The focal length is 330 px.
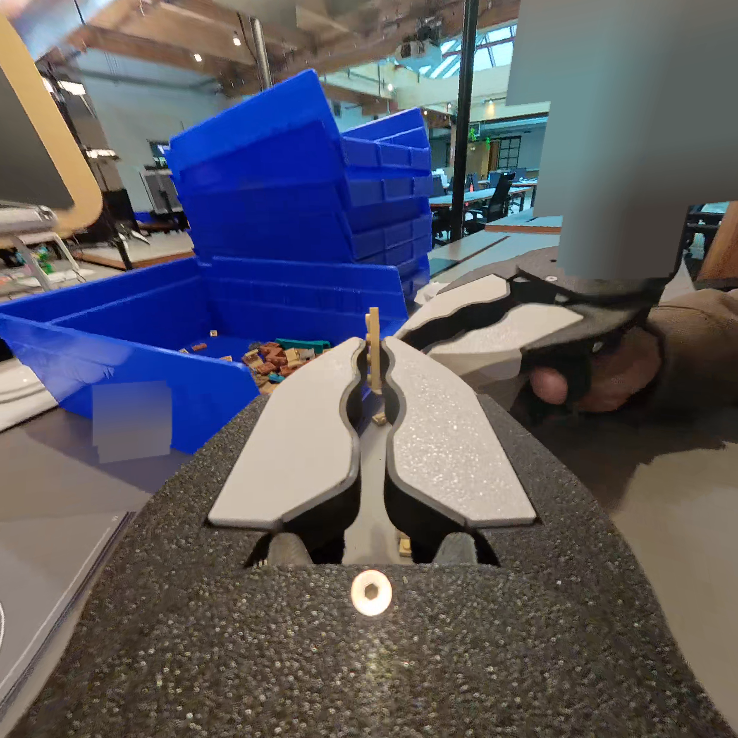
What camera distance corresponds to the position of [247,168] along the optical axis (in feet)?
1.217

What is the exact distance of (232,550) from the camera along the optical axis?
60 mm

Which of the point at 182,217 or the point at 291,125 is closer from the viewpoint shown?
the point at 291,125

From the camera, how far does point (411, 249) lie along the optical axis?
455 millimetres

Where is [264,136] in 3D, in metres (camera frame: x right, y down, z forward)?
(-0.106, -0.238, 0.341)

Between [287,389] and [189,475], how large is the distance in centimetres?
3.4

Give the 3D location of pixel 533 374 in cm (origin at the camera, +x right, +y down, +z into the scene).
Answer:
(8.6, 0.3, 17.1)

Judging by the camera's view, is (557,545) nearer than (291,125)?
Yes

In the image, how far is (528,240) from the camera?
52.96 inches

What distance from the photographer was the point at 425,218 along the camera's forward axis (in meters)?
0.471

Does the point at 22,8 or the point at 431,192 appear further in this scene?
the point at 22,8

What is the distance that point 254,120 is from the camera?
1.113ft

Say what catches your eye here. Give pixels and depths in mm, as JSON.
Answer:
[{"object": "tan plate", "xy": [373, 347], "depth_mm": 131}]

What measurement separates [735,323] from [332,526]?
309 millimetres

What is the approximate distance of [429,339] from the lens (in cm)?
18.8

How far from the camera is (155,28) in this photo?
15.429ft

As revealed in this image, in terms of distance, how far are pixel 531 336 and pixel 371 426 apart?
0.156m

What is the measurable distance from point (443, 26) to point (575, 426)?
6.834m
